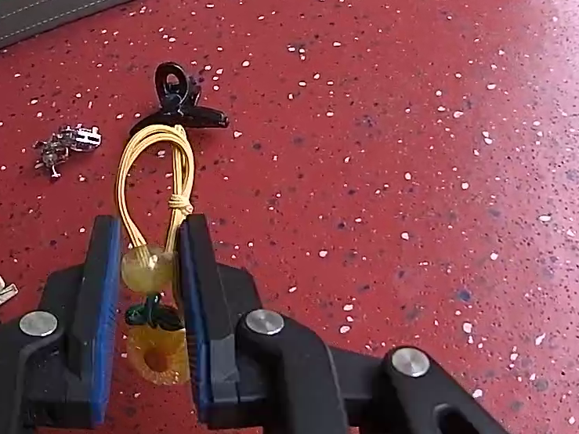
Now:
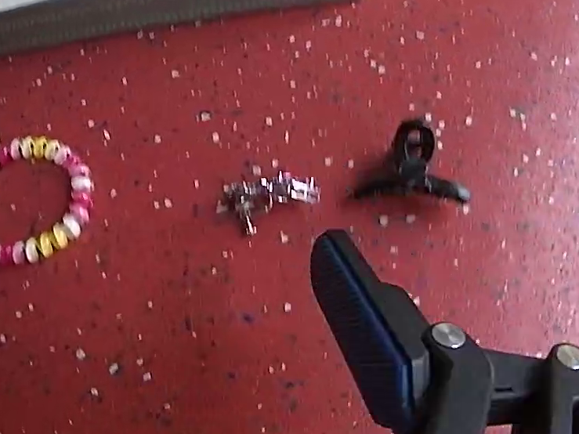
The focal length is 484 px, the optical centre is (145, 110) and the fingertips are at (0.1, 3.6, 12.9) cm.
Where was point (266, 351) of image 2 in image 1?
[65, 265]
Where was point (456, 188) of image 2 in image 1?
[217, 115]
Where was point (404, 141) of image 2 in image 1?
[163, 84]
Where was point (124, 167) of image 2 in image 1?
out of view
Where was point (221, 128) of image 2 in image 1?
[44, 107]
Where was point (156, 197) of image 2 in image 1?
out of view
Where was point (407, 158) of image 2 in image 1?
[165, 97]
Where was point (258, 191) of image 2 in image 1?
[57, 144]
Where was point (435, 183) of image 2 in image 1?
[192, 112]
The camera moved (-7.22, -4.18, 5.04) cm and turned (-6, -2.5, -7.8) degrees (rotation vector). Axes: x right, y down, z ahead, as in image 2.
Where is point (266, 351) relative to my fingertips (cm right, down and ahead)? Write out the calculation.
In image 1: (65, 265)
Lens distortion: too large to triangulate
Depth by eye ≈ 14.5 cm
Right of the camera ≈ 4.1 cm
Down from the camera ≈ 8.1 cm
From the fingertips = (right, down, depth) − fingertips = (4.1, 8.1, 14.5) − (0.1, 3.6, 12.9) = (4.0, 4.5, 1.6) cm
If I closed now, would that point be between the fingertips? no
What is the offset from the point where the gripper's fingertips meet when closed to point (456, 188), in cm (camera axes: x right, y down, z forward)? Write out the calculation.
In image 1: (217, 115)
Lens distortion: too large to triangulate
Depth by eye ≈ 14.1 cm
Right of the camera ≈ 10.8 cm
Down from the camera ≈ 2.7 cm
From the fingertips = (right, down, depth) − fingertips = (10.8, 2.7, 14.1) − (0.1, 3.6, 12.9) = (10.7, -0.9, 1.2) cm
If I closed now, would that point be between the fingertips? no
